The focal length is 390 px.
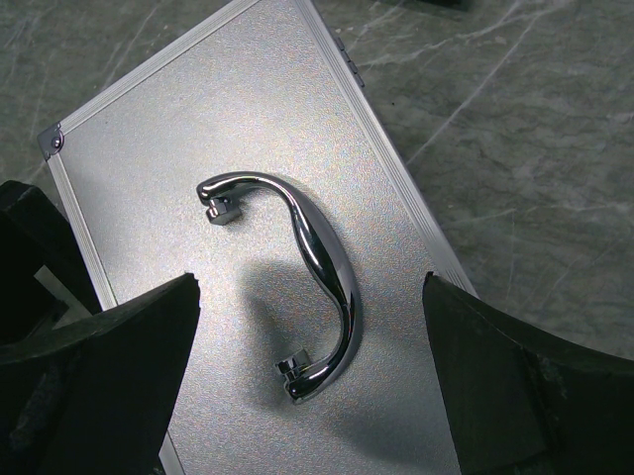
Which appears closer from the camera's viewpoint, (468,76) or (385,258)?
(385,258)

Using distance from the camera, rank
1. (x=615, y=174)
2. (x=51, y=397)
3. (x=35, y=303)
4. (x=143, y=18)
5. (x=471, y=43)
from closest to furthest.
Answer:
1. (x=51, y=397)
2. (x=35, y=303)
3. (x=615, y=174)
4. (x=471, y=43)
5. (x=143, y=18)

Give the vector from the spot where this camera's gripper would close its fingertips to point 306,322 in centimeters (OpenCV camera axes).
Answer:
(-0.2, 1.8, 1.5)

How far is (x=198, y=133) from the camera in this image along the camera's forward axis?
0.590 feet

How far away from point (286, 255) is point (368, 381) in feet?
0.202

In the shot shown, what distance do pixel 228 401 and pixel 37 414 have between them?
112mm

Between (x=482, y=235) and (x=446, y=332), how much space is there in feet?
0.647

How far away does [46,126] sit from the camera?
40.4 cm

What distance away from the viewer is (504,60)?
0.986ft

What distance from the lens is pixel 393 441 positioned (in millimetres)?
152

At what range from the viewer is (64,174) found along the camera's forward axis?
19.5 centimetres

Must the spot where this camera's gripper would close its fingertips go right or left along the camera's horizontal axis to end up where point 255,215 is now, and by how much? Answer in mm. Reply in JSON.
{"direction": "left", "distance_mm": 26}

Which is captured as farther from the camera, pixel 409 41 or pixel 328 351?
pixel 409 41

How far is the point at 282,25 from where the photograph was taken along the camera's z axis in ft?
0.572

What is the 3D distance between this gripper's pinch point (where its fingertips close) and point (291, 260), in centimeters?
2.2

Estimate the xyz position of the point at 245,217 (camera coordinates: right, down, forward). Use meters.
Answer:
(-0.035, -0.008, 0.173)

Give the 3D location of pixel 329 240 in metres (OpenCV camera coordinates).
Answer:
(0.002, 0.002, 0.157)

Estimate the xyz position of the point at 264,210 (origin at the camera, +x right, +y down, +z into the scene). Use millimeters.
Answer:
(-26, -11, 171)

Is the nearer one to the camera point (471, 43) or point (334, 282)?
point (334, 282)

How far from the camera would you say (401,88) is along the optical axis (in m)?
0.318

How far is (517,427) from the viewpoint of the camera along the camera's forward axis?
76 millimetres

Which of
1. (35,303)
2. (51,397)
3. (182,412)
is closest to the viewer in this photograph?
(51,397)

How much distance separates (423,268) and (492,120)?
0.657ft

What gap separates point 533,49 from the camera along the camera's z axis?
0.296m

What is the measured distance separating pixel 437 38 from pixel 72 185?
0.929ft

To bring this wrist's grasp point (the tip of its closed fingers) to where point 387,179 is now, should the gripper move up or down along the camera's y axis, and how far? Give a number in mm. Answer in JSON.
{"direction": "up", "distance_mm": 41}

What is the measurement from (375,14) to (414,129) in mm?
106
